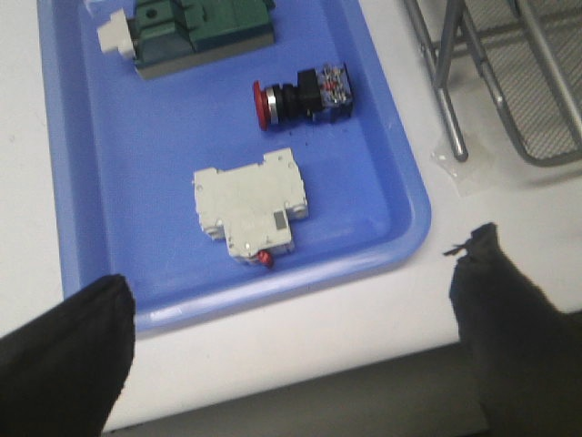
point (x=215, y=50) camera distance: 37.5 centimeters
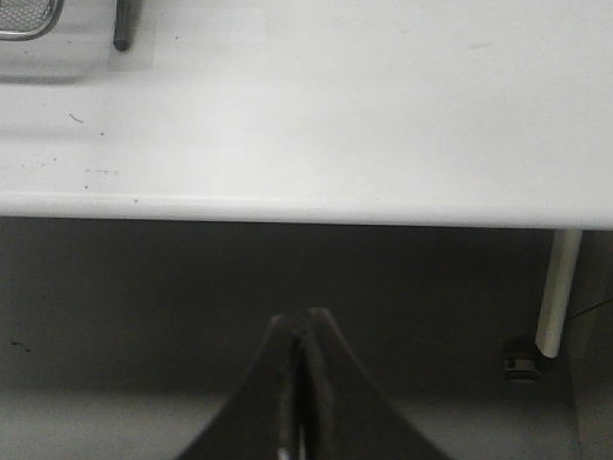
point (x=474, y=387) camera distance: 104.8 centimeters
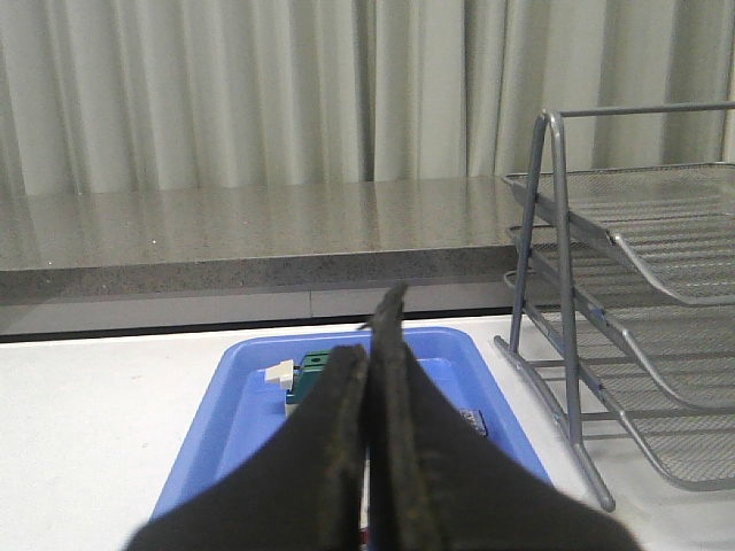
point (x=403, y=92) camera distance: 125.0 centimeters
